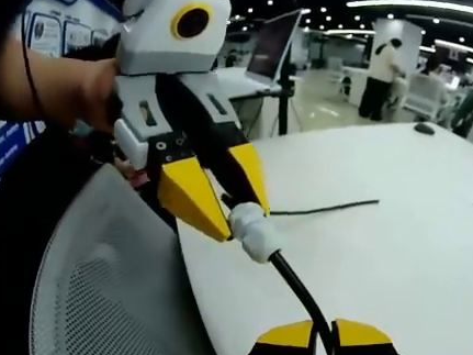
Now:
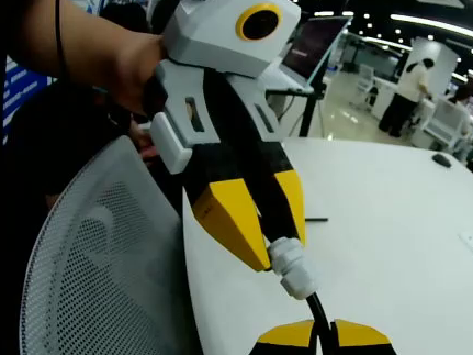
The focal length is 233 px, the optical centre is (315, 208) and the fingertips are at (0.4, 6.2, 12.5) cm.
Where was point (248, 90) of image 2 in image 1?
[199, 84]
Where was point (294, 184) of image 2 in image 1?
[250, 155]
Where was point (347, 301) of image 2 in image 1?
[351, 283]
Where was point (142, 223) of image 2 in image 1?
[139, 244]
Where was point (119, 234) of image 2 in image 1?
[118, 256]
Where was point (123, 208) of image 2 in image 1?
[117, 231]
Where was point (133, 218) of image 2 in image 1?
[129, 239]
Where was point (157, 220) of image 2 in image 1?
[153, 238]
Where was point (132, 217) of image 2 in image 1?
[127, 238]
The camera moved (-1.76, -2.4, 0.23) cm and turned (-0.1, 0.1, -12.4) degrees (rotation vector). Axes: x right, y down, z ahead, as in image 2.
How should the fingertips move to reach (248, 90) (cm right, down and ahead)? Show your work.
In image 1: (199, 84)
Lens distortion: too large to triangulate
Estimated depth ≈ 13.3 cm
Right of the camera ≈ -4.3 cm
Down from the camera ≈ -7.6 cm
From the fingertips = (right, down, depth) - fingertips = (-4.3, -7.6, 13.3) - (0.4, 6.2, 12.5) = (-4.7, -13.8, 0.8) cm
If I closed now, would that point be between the fingertips? no
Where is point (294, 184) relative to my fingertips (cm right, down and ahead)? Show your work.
In image 1: (250, 155)
Lens distortion: small
Corrected for the turn = (250, 155) rotated by (0.1, -0.1, 12.4) degrees = (262, 142)
Disparity in y = 142 - 184 = -42 px
Pixels from centre = 142 - 208 = -66 px
Depth = (focal length × move down - pixels from centre × move ahead) / disparity = (233 × (-2.4) - (-66) × 0.23) / (-42) = (-559.2 - (-15.18)) / (-42) = -544.02 / (-42) = 13.0 cm
Right of the camera = (x - centre x) × depth / focal length = (294 - 315) × 13.0 / 233 = -1.2 cm
Down from the camera = (y - centre y) × depth / focal length = (184 - 208) × 13.0 / 233 = -1.3 cm
From the fingertips = (right, down, depth) - fingertips = (-1.2, -1.3, 13.0) - (0.4, 6.2, 12.5) = (-1.6, -7.5, 0.5) cm
If I closed now, would that point be between the fingertips? no
